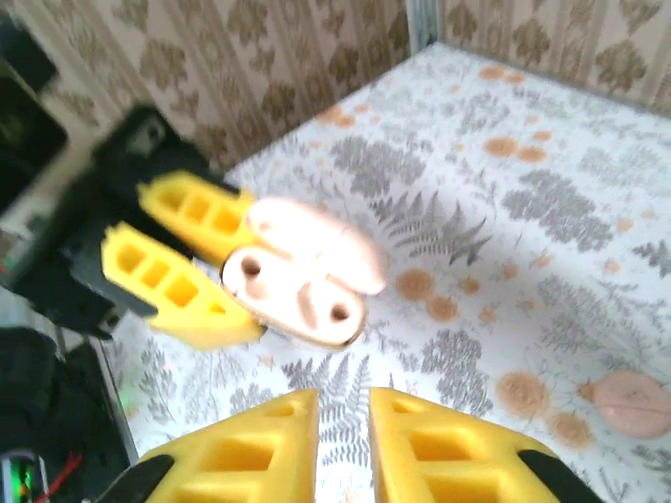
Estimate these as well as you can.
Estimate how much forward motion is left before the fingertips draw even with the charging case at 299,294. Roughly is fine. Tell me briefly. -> About 53 millimetres, forward only.
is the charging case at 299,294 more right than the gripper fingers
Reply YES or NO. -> NO
